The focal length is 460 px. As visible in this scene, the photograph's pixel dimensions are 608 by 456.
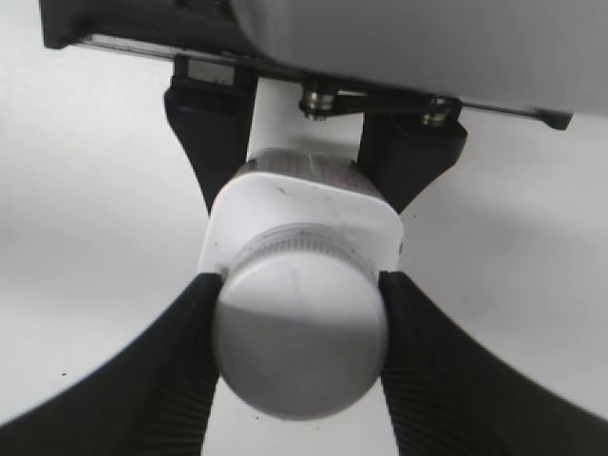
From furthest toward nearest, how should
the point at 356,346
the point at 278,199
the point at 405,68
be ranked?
1. the point at 278,199
2. the point at 356,346
3. the point at 405,68

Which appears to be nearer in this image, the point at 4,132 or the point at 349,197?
the point at 349,197

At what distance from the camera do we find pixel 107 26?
137 millimetres

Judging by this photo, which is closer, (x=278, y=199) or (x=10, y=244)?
(x=278, y=199)

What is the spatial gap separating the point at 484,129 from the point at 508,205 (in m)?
0.039

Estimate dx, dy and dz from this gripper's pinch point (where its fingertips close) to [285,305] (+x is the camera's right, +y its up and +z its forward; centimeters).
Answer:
(-0.3, 0.6, -2.3)

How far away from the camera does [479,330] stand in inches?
9.43

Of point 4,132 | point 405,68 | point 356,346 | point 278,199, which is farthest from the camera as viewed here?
point 4,132

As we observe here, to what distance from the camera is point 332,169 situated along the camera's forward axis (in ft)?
0.476

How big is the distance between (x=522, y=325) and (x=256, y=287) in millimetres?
190

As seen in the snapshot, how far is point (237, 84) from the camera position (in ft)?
0.478

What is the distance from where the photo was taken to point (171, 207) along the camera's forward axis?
0.225 m

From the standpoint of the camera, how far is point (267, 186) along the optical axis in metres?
0.124

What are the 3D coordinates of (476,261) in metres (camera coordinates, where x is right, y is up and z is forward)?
(0.085, -0.025, 0.232)

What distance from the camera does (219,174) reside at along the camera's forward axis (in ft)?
0.486

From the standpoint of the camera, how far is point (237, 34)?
12.4 cm

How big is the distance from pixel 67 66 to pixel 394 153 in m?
0.159

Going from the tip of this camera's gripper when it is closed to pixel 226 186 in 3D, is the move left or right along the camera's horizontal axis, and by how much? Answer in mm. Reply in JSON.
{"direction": "left", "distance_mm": 21}

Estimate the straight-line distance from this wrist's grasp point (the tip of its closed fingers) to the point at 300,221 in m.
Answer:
0.023

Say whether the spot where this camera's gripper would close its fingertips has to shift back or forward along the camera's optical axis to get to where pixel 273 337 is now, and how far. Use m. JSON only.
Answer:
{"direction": "back", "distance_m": 0.022}

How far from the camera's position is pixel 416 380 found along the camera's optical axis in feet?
0.291

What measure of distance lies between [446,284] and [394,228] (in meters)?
0.120

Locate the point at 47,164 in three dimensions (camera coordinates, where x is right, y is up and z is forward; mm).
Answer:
(-121, 22, 221)

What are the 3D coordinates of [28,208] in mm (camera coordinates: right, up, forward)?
(-133, 1, 225)

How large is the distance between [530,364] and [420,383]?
188mm

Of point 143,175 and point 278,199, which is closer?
point 278,199

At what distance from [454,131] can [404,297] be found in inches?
2.55
